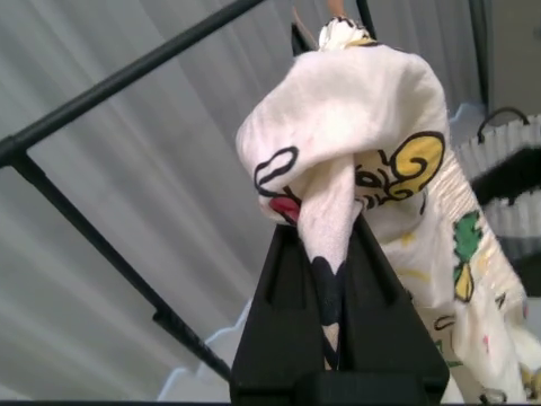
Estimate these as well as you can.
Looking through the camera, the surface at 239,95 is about 50.9 in away.
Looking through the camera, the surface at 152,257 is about 52.2 in away.
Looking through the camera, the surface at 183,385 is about 58.5 in away.
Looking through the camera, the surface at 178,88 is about 46.3 in away.
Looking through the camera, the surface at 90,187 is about 45.0 in away.
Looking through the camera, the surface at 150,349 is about 56.2 in away.
